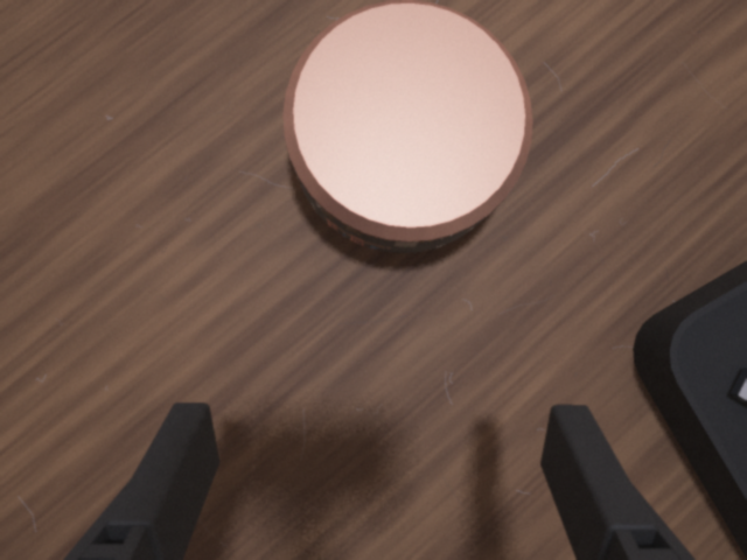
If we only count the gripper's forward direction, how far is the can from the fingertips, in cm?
The can is 7.3 centimeters ahead.
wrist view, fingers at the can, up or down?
Up from the camera's view.
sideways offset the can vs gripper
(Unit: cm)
I'd say 0.9 centimeters to the right.
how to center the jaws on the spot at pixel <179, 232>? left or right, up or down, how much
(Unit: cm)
Correction is 7.8 centimeters to the left and 2.4 centimeters up.
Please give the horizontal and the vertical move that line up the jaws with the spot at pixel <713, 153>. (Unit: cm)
Move 13.7 centimeters to the right and 4.9 centimeters up to align with the spot at pixel <713, 153>.
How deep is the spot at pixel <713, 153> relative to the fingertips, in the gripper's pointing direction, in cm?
Around 11.1 centimeters to go.
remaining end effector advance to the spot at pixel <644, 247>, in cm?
8.9 centimeters or so.
